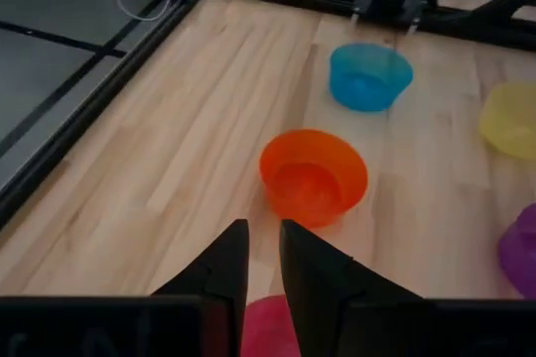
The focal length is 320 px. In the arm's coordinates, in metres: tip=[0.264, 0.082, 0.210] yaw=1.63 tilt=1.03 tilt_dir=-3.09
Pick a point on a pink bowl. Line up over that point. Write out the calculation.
Pink bowl: at (267, 327)
Where the gripper would land: below the image
Offset right in the image ≈ 0.018 m
Offset up in the image ≈ 0.028 m
Image right, in the arm's axes = (cos(yaw), sin(yaw)) = (cos(1.63), sin(1.63)) = (-0.059, 0.998)
Image up, in the arm's axes = (-sin(yaw), cos(yaw)) = (-0.998, -0.059)
Move = offset right * image right + offset up * image up = 0.018 * (-0.059, 0.998) + 0.028 * (-0.998, -0.059) = (-0.029, 0.016) m
Goal = tip + move = (0.264, 0.082) + (-0.029, 0.016) = (0.235, 0.098) m
Length of the move = sqrt((-0.029)^2 + 0.016^2) = 0.033 m
Lined up before moving (within 0.02 m)? 0.033 >= 0.02, so no
